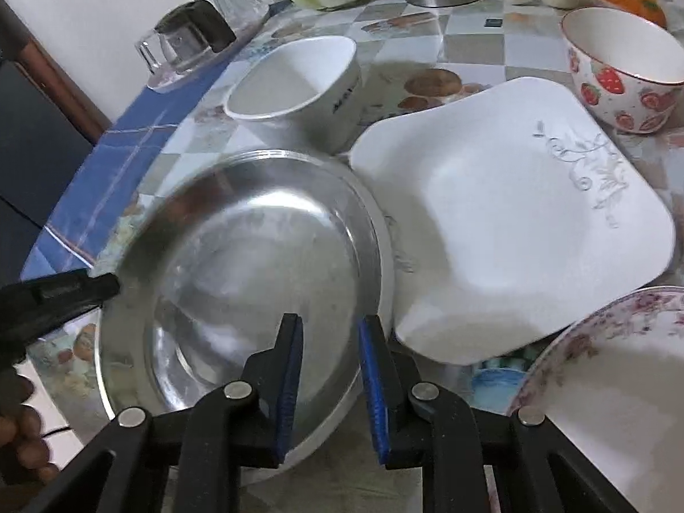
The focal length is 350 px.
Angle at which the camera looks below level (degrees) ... 55
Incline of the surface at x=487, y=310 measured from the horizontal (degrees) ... 34
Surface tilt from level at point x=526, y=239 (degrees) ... 1
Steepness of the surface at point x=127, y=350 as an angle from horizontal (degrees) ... 75
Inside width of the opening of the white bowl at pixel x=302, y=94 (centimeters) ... 10.9
